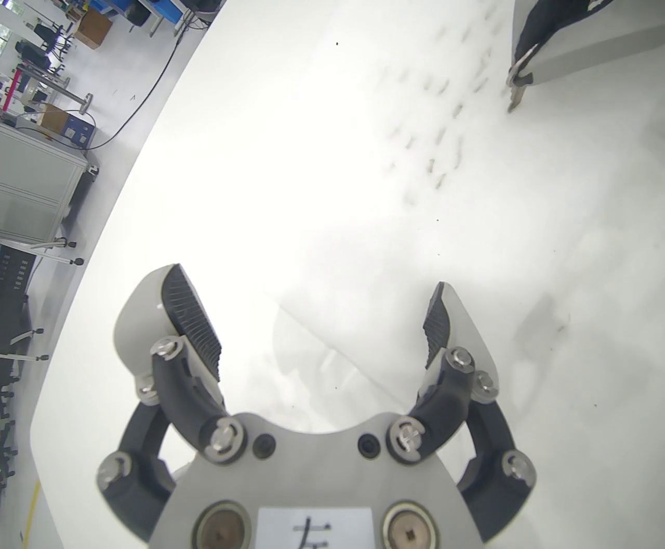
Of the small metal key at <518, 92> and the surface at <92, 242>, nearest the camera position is the small metal key at <518, 92>.
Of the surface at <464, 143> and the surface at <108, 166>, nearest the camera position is the surface at <464, 143>.
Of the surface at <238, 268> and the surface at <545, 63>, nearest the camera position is the surface at <545, 63>.
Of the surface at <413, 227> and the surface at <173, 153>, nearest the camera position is the surface at <413, 227>.
